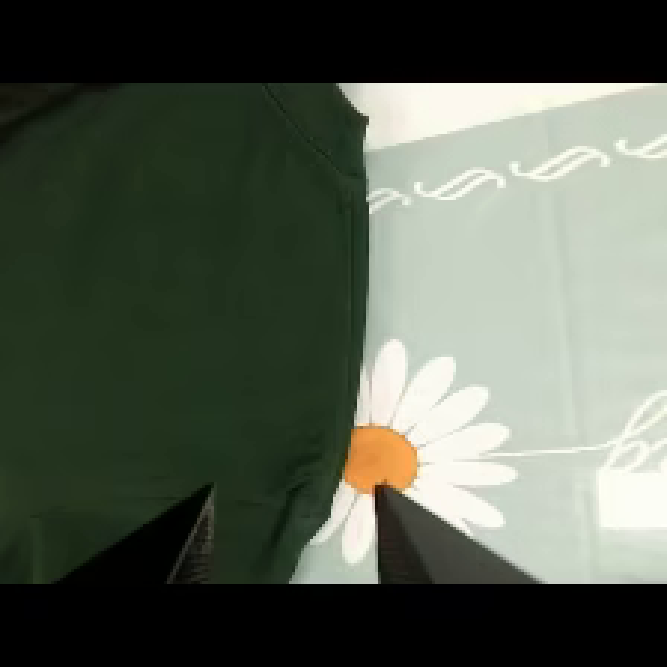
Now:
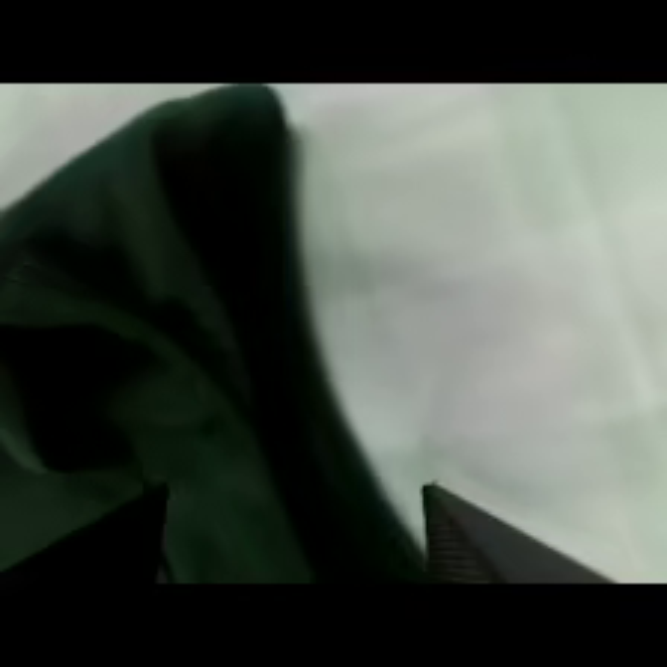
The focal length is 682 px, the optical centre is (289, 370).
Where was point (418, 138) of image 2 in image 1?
out of view
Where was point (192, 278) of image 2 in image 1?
out of view
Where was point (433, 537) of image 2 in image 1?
on the gripper
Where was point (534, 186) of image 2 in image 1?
out of view
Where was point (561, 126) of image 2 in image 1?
out of view
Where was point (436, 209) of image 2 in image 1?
out of view
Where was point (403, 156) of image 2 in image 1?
out of view
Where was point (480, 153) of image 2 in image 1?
out of view
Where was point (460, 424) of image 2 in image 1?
out of view
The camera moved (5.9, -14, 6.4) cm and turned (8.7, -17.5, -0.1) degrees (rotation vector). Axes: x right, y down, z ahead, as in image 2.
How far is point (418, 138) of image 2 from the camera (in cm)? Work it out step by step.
Match in image 1: out of view, so can't triangulate
Depth by eye ≈ 16.2 cm
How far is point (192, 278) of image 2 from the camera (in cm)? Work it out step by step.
Match in image 1: out of view, so can't triangulate
Depth by eye ≈ 19.7 cm
